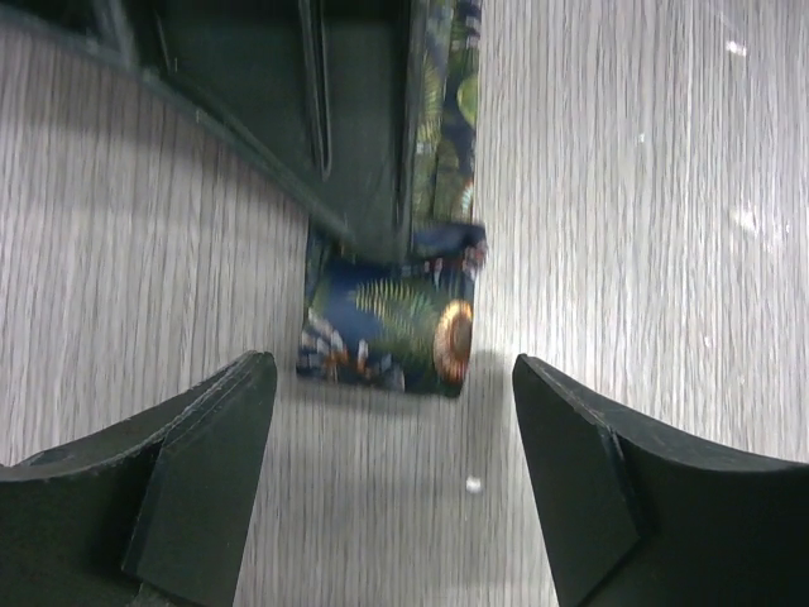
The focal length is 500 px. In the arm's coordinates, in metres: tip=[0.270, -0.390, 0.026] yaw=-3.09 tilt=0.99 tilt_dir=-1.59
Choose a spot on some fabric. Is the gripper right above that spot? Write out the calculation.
Fabric: pixel (388, 328)
Going straight down, the gripper lands at: (394, 367)
Error right in the image ≈ -0.002 m
Error up in the image ≈ 0.011 m
Image right, in the arm's axes = (cos(yaw), sin(yaw)) = (cos(-3.09), sin(-3.09)) = (-0.999, -0.052)
Image up, in the arm's axes = (-sin(yaw), cos(yaw)) = (0.052, -0.999)
Move = error right × image right + error up × image up = -0.002 × (-0.999, -0.052) + 0.011 × (0.052, -0.999) = (0.003, -0.011) m
Goal = tip + move = (0.270, -0.390) + (0.003, -0.011) = (0.273, -0.401) m
Length of the move = √(0.003² + (-0.011)²) = 0.011 m
Lined up (within 0.02 m)? 0.011 < 0.02, so yes
